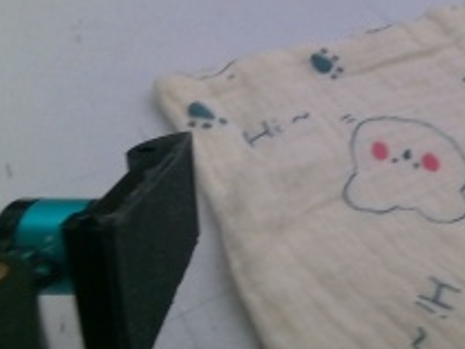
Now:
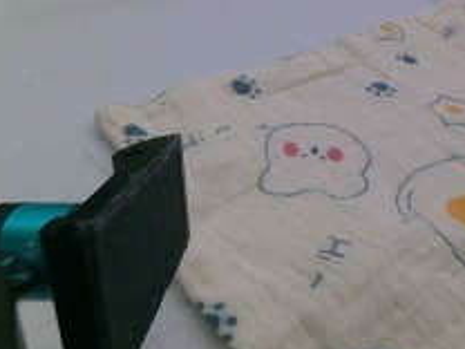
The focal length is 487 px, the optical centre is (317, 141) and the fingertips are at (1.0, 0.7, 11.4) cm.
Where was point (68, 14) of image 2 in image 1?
out of view
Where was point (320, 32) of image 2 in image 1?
[406, 0]
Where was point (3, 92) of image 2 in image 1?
[47, 44]
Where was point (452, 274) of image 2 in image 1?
out of view
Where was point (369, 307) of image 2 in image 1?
out of view
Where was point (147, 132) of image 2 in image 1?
[215, 114]
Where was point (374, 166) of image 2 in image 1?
out of view
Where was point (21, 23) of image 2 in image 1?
out of view
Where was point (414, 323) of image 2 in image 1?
out of view
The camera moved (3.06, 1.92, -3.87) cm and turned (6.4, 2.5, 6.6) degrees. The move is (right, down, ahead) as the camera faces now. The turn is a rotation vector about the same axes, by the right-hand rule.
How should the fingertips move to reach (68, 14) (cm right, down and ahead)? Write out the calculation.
Same point in image 1: out of view, so can't triangulate
Depth by eye: about 29.8 cm
Right of the camera: about -15.4 cm
Down from the camera: about -7.8 cm
From the fingertips = (right, down, depth) - fingertips = (-15.4, -7.8, 29.8) - (1.0, 0.7, 11.4) = (-16.4, -8.5, 18.4) cm
Is that point where the fingertips would close? no
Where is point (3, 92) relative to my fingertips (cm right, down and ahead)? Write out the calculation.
Same point in image 1: (47, 44)
Lens distortion: small
With the camera's turn undone = (47, 44) rotated by (-6.4, -2.5, -6.6) degrees = (16, 131)
Shift in y = 131 - 92 = 39 px
Pixels from centre = 131 - 141 = -10 px
Depth = (focal length * move down - pixels from centre * move ahead) / shift = (487 * 1.92 - (-10) * (-3.87)) / 39 = (935.04 - 38.7) / 39 = 896.34 / 39 = 23.0 cm
Right of the camera: about -15.0 cm
Down from the camera: about -2.3 cm
From the fingertips = (right, down, depth) - fingertips = (-15.0, -2.3, 23.0) - (1.0, 0.7, 11.4) = (-16.0, -3.0, 11.6) cm
Is that point where the fingertips would close? no
